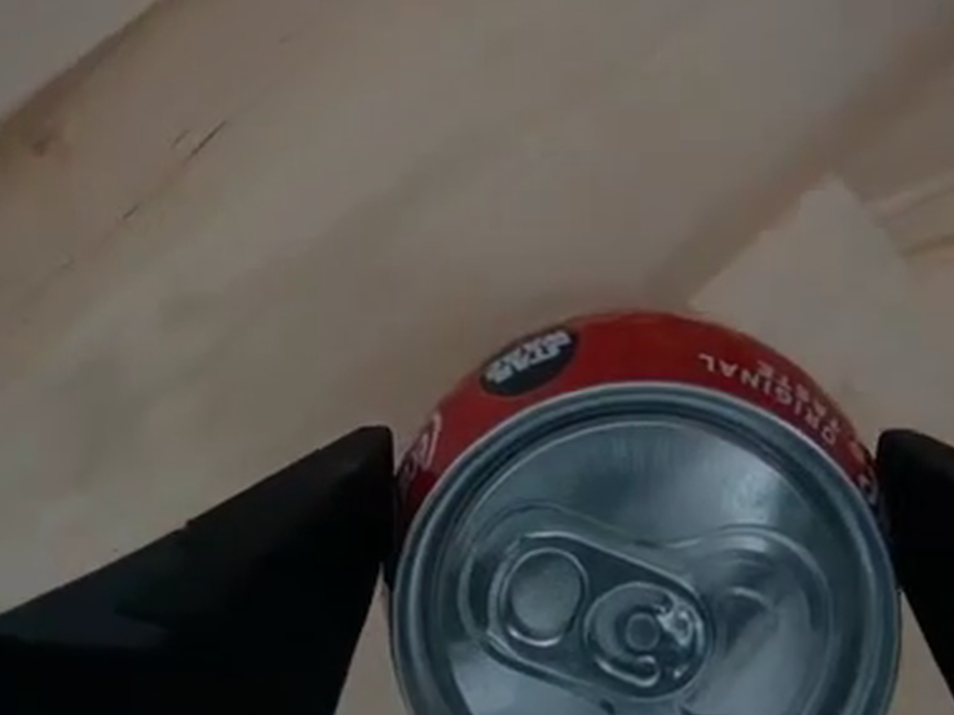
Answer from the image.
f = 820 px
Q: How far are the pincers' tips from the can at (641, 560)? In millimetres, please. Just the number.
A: 20
